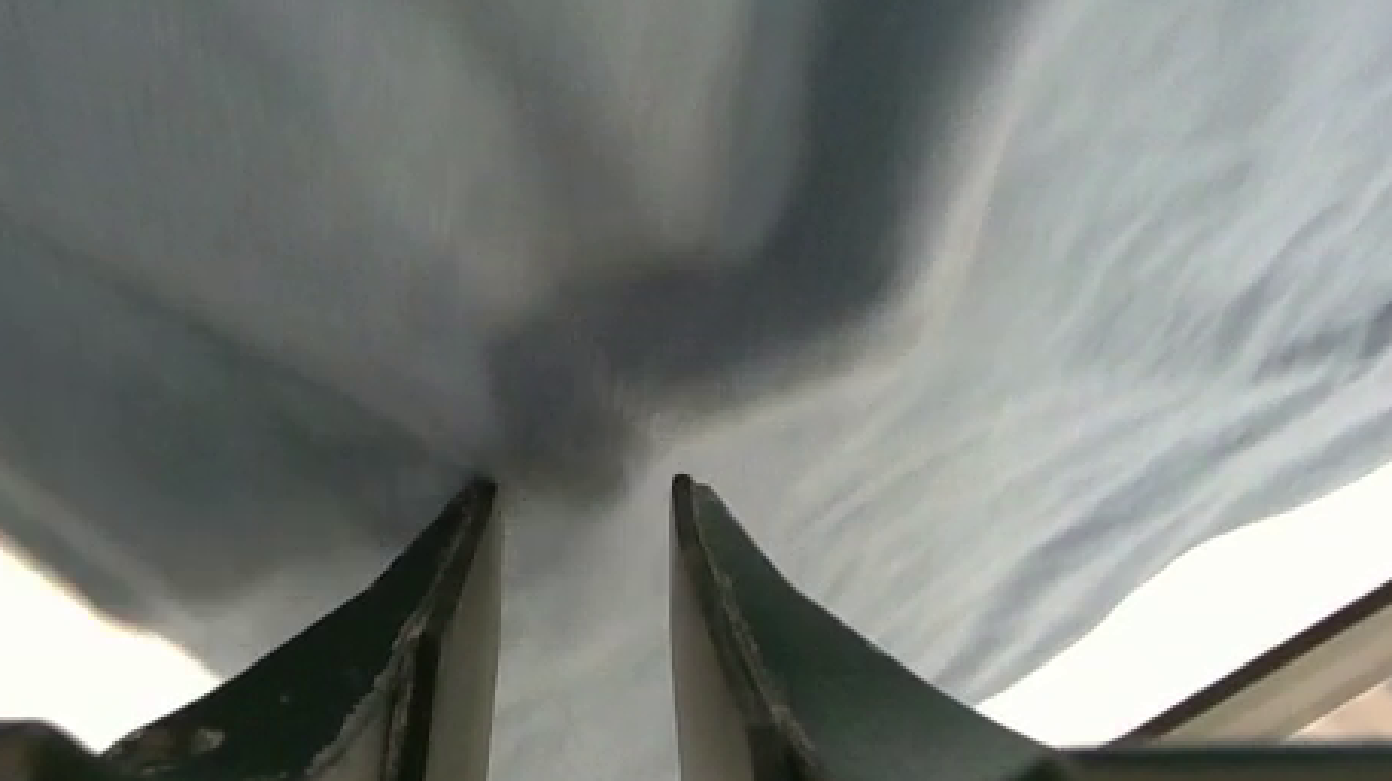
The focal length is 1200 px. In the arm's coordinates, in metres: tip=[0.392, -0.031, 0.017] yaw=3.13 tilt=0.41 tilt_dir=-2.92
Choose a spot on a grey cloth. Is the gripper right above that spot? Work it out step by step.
Grey cloth: at (232, 80)
Where the gripper would land: (564, 479)
Gap right in the picture ≈ -0.028 m
Gap up in the picture ≈ 0.068 m
Picture right, in the arm's axes = (cos(yaw), sin(yaw)) = (cos(3.13), sin(3.13)) = (-1.000, 0.012)
Picture up, in the arm's axes = (-sin(yaw), cos(yaw)) = (-0.012, -1.000)
Move = gap right × picture right + gap up × picture up = -0.028 × (-1.000, 0.012) + 0.068 × (-0.012, -1.000) = (0.027, -0.068) m
Goal = tip + move = (0.392, -0.031) + (0.027, -0.068) = (0.419, -0.099) m
Distance to move = √(0.027² + (-0.068)²) = 0.073 m
Lined up (within 0.02 m)? 0.073 ≥ 0.02, so no
